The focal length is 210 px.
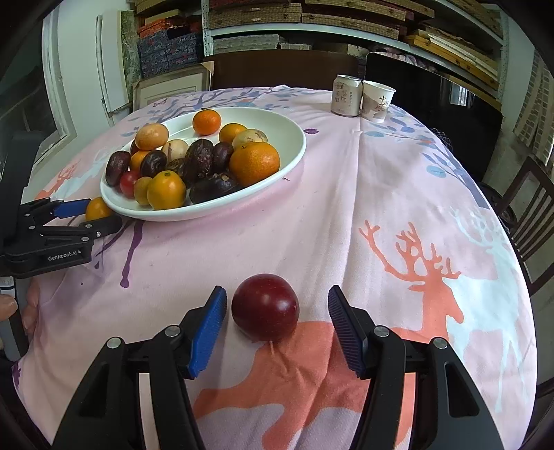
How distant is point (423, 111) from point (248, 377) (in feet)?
4.27

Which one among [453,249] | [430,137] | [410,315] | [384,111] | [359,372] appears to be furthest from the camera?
[384,111]

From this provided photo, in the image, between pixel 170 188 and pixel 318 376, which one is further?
pixel 170 188

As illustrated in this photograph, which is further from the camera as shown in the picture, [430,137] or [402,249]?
[430,137]

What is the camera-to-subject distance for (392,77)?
0.74 m

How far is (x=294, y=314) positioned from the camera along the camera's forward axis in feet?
0.35

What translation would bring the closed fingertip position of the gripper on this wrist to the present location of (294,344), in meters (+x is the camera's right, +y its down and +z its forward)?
(0.009, 0.028, -0.014)

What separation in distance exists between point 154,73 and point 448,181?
176.8 centimetres

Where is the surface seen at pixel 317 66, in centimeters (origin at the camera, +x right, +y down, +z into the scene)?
(21.0, -90.7, 86.2)

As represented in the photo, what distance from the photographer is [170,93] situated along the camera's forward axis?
100.5 centimetres

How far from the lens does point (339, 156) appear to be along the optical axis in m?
0.26

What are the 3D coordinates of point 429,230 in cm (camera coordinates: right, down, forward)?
(15.0, -0.5, 17.4)

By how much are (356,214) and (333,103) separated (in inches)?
13.28

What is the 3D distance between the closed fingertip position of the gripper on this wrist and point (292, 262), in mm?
32

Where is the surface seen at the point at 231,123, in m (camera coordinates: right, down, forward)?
(-0.059, -0.141, 0.237)

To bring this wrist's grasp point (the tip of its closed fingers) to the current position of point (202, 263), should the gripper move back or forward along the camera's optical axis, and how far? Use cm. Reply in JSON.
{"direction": "forward", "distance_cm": 2.7}

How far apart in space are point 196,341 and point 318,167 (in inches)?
8.80

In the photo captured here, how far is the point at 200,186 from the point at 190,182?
0.076 ft

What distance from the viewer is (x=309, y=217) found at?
186 mm

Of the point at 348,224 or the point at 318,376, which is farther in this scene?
the point at 348,224

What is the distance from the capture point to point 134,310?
12.5 cm

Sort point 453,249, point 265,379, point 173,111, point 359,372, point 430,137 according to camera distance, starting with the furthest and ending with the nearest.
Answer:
point 173,111 → point 430,137 → point 453,249 → point 265,379 → point 359,372

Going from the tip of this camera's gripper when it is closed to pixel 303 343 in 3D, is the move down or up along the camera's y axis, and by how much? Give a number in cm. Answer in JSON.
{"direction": "down", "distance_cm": 2.8}

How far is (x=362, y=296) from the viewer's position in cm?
13.6

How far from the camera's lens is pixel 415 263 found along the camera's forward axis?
15.1 cm

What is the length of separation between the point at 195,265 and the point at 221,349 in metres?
0.07

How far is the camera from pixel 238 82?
3.235 feet
